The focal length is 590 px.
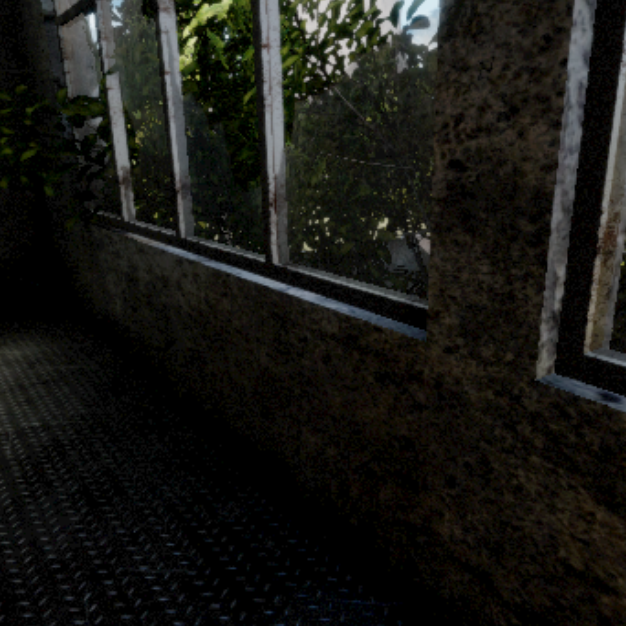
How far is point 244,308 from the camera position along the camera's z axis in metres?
2.44

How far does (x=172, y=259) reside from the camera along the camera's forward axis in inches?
119

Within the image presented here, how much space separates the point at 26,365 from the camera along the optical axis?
13.6ft

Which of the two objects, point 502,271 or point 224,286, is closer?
point 502,271

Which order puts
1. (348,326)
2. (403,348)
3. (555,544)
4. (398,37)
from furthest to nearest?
(398,37)
(348,326)
(403,348)
(555,544)

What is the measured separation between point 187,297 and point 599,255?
2.12m

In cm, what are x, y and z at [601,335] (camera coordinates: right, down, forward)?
(64, 5, 127)

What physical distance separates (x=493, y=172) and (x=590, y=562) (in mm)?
884

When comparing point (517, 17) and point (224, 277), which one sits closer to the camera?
point (517, 17)

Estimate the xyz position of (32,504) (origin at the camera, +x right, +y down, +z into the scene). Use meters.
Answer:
(-1.18, 0.81, 2.49)

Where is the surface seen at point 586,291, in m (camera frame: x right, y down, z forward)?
(0.58, -0.04, 1.22)

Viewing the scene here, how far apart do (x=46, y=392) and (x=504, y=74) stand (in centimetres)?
332

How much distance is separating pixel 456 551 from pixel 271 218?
1355mm

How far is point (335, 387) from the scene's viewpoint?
6.44 feet

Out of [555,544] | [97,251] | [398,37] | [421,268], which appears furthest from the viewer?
[421,268]

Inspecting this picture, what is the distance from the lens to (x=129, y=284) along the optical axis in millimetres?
3722

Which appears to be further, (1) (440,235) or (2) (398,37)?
(2) (398,37)

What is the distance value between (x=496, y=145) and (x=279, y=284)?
45.2 inches

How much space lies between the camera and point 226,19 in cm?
1543

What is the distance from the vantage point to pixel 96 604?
191cm

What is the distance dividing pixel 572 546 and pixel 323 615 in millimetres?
893

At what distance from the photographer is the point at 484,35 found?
1.26 meters

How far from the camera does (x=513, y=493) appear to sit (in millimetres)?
1384
